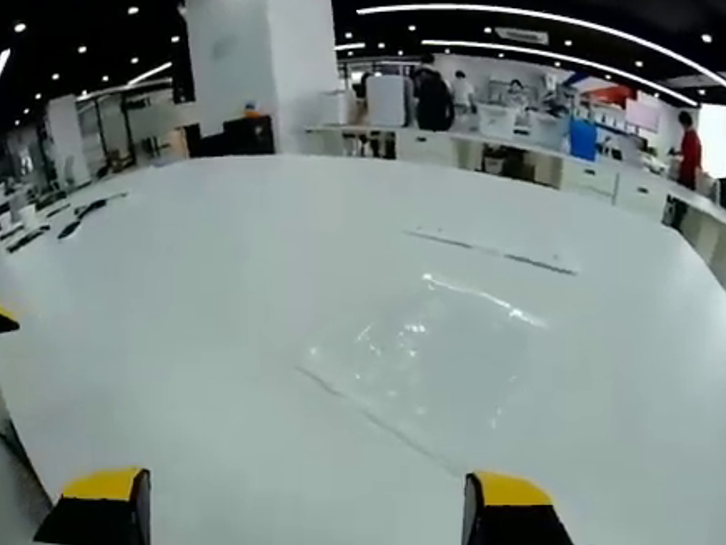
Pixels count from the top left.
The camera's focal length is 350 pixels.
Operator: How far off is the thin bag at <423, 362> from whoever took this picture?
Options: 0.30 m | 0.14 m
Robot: 0.30 m
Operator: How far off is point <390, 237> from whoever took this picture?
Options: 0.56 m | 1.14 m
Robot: 0.56 m
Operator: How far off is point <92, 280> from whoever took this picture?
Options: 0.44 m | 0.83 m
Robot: 0.44 m
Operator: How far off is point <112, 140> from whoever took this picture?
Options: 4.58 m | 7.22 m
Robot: 4.58 m
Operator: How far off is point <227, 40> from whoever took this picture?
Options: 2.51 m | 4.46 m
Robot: 2.51 m
